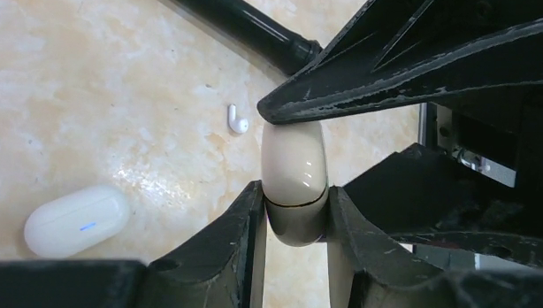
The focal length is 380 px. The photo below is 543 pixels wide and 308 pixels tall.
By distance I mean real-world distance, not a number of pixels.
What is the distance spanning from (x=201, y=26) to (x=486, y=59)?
34.5cm

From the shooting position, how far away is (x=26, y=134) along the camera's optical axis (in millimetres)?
291

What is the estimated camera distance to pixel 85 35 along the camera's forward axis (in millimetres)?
336

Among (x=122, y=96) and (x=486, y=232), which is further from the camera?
(x=122, y=96)

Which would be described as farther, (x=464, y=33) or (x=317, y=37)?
(x=317, y=37)

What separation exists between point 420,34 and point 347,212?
6.9 cm

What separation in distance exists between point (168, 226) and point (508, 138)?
0.259 m

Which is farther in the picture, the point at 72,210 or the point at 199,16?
the point at 199,16

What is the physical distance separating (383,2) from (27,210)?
27.1cm

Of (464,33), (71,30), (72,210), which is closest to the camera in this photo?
(464,33)

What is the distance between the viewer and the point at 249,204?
118 millimetres

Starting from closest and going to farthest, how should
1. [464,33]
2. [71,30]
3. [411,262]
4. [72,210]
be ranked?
[411,262] → [464,33] → [72,210] → [71,30]

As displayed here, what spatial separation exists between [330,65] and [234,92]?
271 millimetres

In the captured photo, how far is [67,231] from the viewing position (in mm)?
266

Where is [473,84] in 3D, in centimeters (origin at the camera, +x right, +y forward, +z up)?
(5.9, 10.7, 2.0)

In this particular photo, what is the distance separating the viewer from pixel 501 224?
0.138 metres

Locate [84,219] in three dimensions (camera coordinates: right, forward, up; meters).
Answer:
(-0.129, 0.272, -0.045)

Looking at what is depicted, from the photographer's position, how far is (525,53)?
0.097 m

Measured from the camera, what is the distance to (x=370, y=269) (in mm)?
71

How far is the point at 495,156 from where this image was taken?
0.165 metres

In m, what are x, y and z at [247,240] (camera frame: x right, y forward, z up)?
(-0.006, 0.096, -0.021)

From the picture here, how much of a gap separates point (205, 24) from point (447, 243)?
1.113ft

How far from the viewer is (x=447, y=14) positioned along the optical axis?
13.0 centimetres
